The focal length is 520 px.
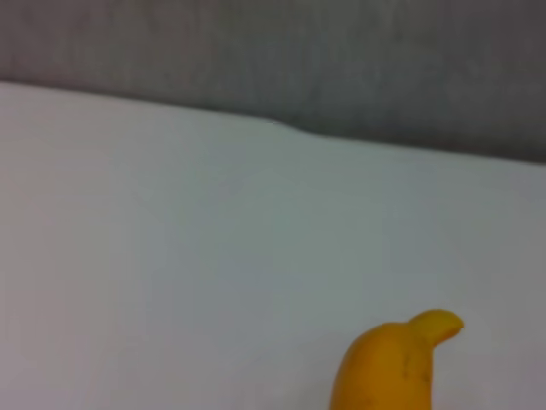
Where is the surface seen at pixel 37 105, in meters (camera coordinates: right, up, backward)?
(-0.201, 0.089, -0.458)

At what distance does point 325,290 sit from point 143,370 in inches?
4.73

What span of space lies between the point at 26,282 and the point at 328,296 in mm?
171

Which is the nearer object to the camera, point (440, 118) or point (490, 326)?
point (490, 326)

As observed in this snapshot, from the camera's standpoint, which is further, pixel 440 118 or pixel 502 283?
pixel 440 118

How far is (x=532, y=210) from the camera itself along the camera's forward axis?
454 millimetres

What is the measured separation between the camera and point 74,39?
479 mm

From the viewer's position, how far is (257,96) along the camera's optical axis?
20.73 inches

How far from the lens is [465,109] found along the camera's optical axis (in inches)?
21.74

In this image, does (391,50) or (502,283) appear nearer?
(502,283)

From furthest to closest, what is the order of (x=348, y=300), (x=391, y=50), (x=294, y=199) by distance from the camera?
(x=391, y=50) → (x=294, y=199) → (x=348, y=300)

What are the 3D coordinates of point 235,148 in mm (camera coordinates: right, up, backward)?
(-28, 52, -455)

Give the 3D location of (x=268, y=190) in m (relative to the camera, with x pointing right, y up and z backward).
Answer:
(0.001, 0.014, -0.406)

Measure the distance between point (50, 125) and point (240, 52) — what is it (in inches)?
7.25

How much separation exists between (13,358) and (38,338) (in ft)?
0.05

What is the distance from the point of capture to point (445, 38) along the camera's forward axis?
1.649 ft

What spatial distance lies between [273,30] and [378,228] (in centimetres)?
21.8

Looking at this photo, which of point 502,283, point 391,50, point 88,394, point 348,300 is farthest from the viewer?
point 391,50

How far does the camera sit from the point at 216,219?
0.36 metres

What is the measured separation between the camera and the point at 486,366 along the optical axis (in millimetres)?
291

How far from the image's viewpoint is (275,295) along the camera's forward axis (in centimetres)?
30.8

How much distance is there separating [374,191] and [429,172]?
0.08m

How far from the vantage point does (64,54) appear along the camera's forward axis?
0.49m
